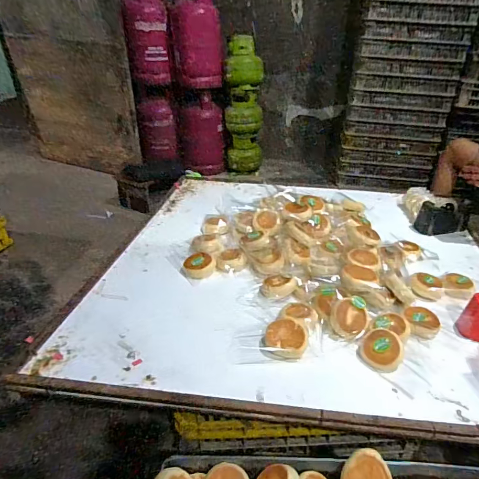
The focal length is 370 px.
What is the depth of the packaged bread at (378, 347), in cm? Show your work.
Endpoints: (357, 350), (403, 350)
Actual size ≈ 10.3 cm
Size in the image = 403 − 357 = 46 px
Depth = focal length × actual size ÷ size in the image = 370 × 10.3 ÷ 46 = 82.8 cm
